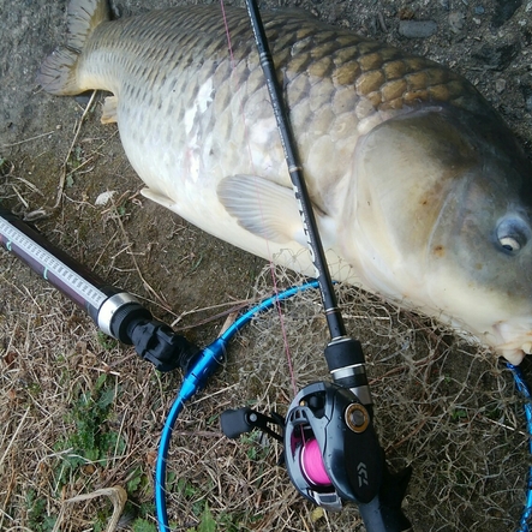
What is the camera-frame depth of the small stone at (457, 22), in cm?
59.9
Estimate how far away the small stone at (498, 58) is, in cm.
57.6
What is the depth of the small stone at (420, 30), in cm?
61.6
